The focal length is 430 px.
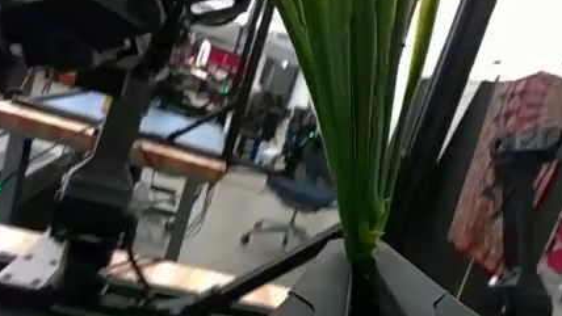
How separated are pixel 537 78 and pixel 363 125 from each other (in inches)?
116.72

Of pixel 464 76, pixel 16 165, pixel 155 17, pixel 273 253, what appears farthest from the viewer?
pixel 273 253

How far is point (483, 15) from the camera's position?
49.3 centimetres

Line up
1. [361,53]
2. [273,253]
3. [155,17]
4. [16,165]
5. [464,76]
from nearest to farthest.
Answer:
1. [361,53]
2. [155,17]
3. [464,76]
4. [16,165]
5. [273,253]

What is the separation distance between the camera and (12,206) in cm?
164.7

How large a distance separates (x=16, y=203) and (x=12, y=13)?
1707 millimetres

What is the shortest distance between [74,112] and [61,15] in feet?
5.308

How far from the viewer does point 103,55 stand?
23.2 cm

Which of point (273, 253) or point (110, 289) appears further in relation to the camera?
point (273, 253)

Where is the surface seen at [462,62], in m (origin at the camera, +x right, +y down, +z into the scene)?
(0.220, -0.115, 0.503)

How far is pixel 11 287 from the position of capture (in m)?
0.501

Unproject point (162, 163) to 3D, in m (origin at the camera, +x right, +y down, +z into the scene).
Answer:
(-0.414, 0.021, 1.544)

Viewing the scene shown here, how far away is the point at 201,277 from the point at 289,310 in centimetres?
63.2

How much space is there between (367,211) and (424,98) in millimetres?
463

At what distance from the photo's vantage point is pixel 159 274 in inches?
25.08

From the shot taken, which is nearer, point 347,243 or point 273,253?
point 347,243

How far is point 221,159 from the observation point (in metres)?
1.716

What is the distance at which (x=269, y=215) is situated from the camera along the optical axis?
13.033ft

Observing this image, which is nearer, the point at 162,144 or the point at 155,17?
the point at 155,17

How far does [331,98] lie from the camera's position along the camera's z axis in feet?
0.291

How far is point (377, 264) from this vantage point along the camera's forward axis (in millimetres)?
85

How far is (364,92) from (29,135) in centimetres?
161.1

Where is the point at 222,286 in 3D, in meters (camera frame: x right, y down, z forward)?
(-0.073, 0.163, 0.536)
